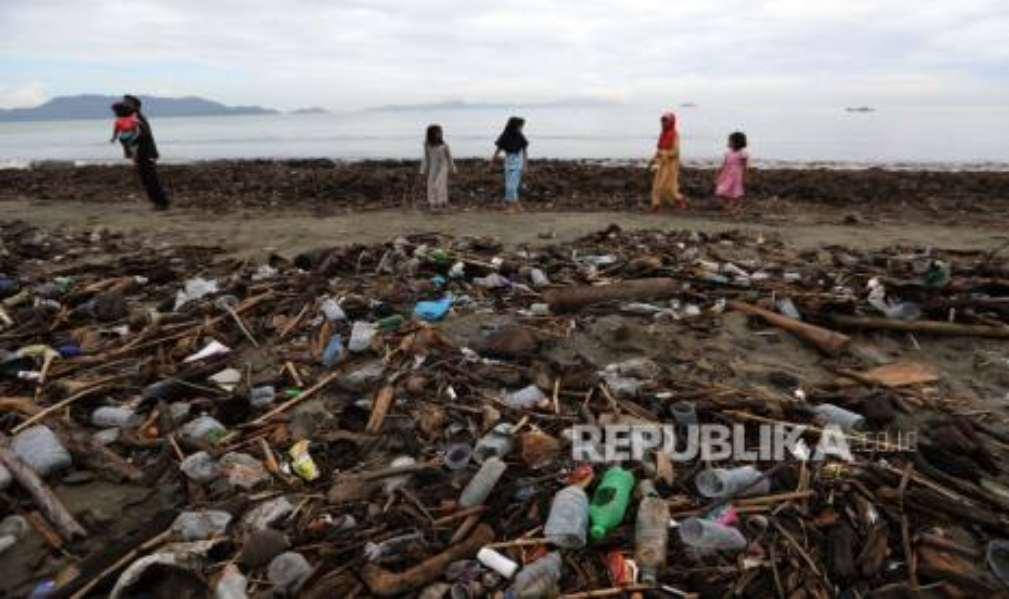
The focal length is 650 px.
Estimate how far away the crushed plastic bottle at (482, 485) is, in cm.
304.9
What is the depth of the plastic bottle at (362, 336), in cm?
464.8
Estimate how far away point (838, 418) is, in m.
3.52
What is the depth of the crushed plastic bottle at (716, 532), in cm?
270.2
